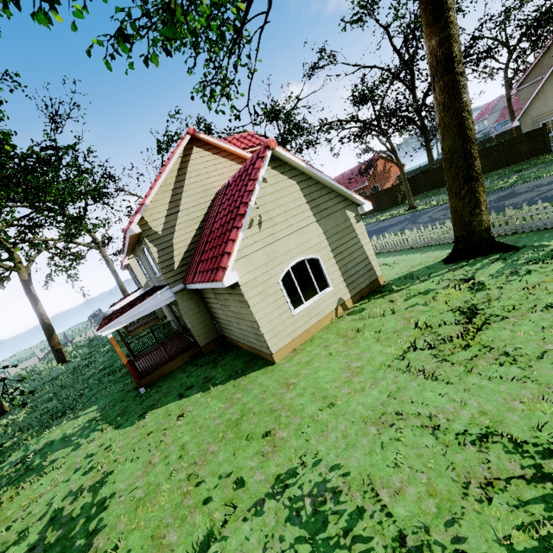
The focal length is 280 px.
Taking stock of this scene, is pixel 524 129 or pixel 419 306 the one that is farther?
pixel 524 129

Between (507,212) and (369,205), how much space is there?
5.44 meters

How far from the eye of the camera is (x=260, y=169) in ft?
28.7

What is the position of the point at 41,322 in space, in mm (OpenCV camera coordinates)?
(-21317, 4201, 25125)

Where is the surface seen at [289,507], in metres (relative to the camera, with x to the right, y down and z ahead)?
(0.20, 3.72, 4.45)

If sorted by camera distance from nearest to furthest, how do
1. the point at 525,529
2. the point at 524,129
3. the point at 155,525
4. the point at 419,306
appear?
the point at 525,529, the point at 155,525, the point at 419,306, the point at 524,129

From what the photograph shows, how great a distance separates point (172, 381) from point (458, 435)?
1020 centimetres

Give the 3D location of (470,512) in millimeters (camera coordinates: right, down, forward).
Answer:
(2428, 2958, 3461)

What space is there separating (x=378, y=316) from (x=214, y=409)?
5.85 m

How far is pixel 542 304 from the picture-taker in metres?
6.42

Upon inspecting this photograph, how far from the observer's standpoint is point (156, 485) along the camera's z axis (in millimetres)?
6207

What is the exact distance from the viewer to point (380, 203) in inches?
1334

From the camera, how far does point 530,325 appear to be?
5977 mm

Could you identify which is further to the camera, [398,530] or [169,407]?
[169,407]

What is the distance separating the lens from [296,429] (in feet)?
19.5

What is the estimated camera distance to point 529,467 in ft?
12.0

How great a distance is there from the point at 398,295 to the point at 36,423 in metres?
17.6

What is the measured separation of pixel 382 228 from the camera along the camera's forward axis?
24.5 m

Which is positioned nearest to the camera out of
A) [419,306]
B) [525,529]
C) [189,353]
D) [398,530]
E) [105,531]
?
[525,529]

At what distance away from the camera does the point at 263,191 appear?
29.9ft

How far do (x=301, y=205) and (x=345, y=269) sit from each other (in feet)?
9.78

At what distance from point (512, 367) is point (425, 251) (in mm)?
9195

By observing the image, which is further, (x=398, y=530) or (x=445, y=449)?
(x=445, y=449)
